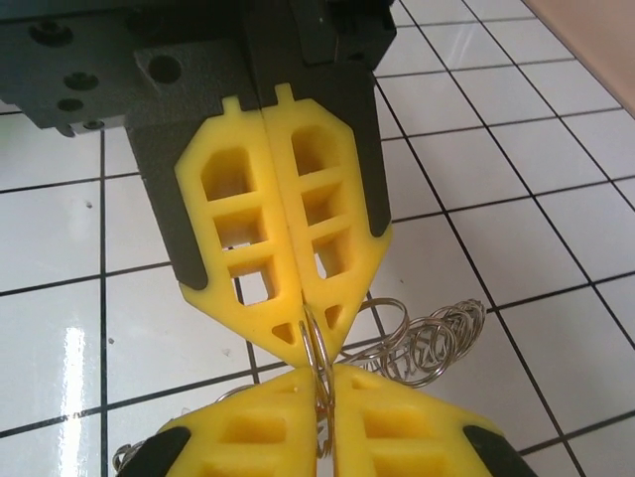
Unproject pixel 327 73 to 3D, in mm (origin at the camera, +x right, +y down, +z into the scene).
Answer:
(2, -38, 87)

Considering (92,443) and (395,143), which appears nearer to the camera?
(92,443)

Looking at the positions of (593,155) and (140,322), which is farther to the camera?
(593,155)

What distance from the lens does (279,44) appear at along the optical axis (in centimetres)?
8.3

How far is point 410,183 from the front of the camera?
1.258 feet

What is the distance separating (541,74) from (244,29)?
550mm

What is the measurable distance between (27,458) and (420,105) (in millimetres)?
462

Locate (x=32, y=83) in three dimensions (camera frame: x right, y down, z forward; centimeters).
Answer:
(-6.0, -3.3, 8.1)

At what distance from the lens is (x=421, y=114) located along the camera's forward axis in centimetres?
43.8

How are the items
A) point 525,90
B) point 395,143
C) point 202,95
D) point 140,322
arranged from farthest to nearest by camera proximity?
point 525,90 → point 395,143 → point 140,322 → point 202,95

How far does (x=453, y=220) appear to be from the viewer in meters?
0.36

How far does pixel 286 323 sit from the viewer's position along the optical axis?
0.09 metres

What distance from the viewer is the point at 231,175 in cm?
9.3

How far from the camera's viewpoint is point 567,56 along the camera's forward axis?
532 millimetres

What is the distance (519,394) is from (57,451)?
0.32 meters

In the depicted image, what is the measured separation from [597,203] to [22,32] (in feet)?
1.54

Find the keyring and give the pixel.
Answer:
[430,339]

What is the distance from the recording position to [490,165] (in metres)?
0.41
